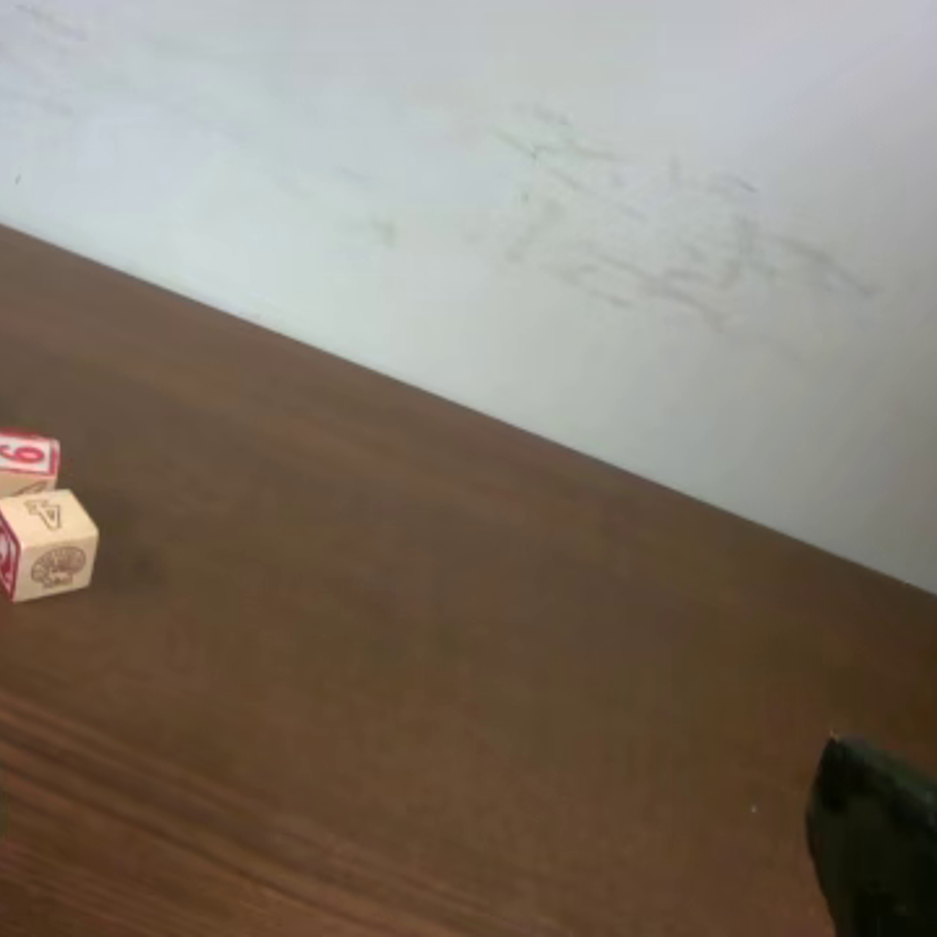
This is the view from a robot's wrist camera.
Fingertips to the red-digit block at 19,469: how far?
=> 29.9 cm
my fingertips and the pale block at 45,545, less than 17 cm apart? Answer yes or no.
=> no
